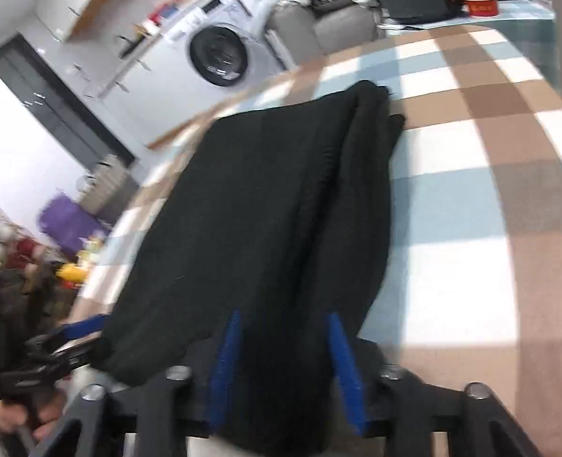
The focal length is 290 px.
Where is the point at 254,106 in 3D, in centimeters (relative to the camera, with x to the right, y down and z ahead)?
(-4.6, -21.3, 47.9)

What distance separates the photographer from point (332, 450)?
11.8 cm

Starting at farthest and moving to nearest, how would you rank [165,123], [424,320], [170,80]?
[165,123] → [170,80] → [424,320]

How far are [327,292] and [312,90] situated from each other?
0.348 meters

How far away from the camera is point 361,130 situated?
206 millimetres

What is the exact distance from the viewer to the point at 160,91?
2.323 metres

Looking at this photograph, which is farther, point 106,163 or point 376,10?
point 106,163

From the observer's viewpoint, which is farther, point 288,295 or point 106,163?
point 106,163

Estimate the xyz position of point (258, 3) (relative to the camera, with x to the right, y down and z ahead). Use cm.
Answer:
(-12.7, -129.5, 129.7)

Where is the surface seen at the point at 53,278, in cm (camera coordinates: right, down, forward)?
(-145.9, 29.4, 142.7)

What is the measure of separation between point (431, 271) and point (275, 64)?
2.008m

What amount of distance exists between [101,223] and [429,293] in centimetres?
190.7

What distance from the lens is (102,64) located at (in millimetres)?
2497

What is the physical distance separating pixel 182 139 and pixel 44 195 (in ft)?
5.395

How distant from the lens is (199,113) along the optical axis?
2.427 meters

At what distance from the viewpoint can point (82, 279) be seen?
0.917 metres

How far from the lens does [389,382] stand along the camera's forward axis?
0.205 feet

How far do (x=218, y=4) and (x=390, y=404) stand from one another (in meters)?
2.151

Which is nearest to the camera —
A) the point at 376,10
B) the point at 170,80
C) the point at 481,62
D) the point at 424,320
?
the point at 424,320

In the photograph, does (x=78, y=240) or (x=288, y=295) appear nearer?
(x=288, y=295)

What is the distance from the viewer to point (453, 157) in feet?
0.648

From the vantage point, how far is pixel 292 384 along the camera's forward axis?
12.4 centimetres

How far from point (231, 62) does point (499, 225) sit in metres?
2.149
